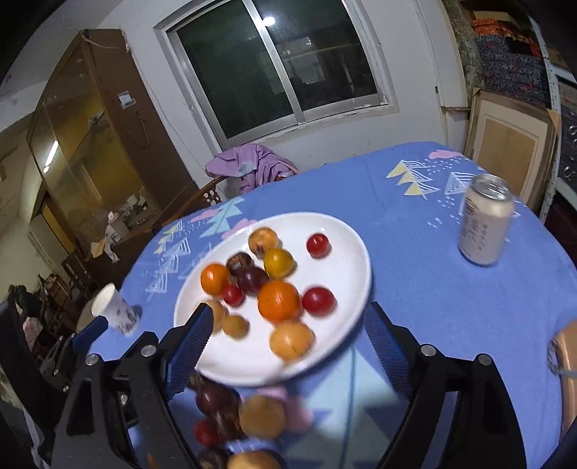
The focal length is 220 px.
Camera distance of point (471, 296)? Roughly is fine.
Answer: 0.17m
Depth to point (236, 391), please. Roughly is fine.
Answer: 0.19m
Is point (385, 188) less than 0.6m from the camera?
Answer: Yes
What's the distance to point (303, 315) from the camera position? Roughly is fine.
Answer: 0.23m
